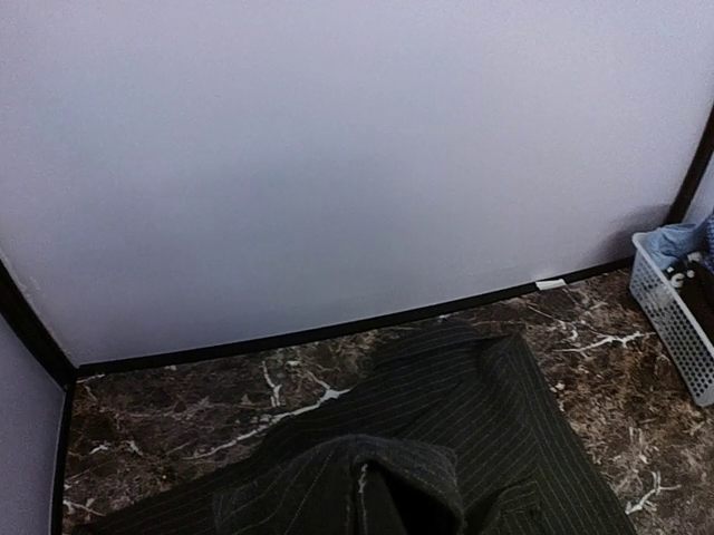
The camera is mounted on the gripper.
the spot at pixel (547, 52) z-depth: 35.0 centimeters
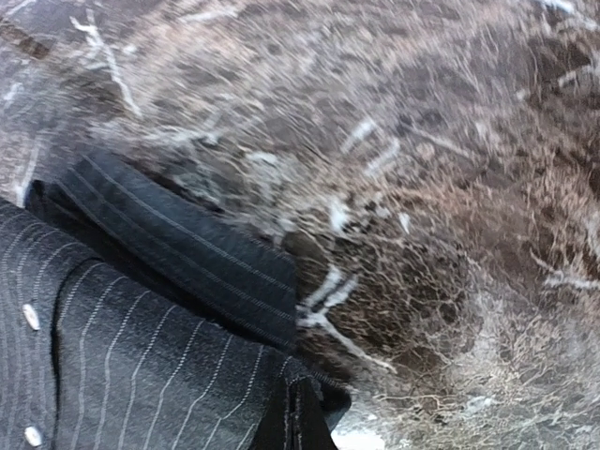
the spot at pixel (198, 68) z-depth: 16.9 centimeters
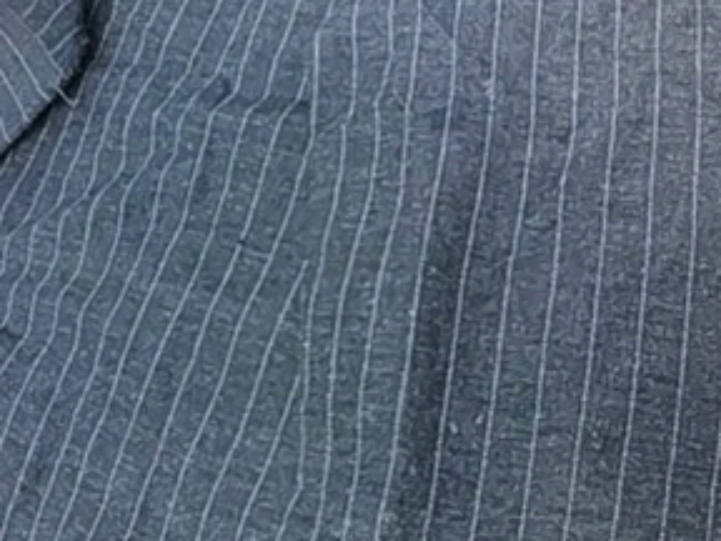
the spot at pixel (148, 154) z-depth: 27.9 centimeters
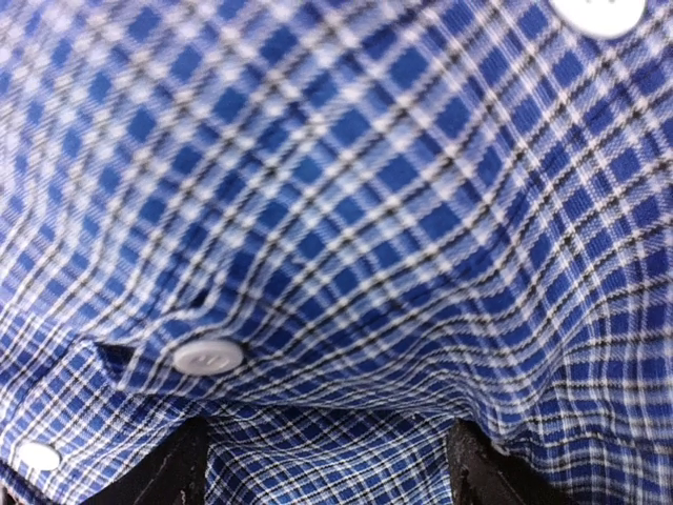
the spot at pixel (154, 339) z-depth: 6.3 centimeters
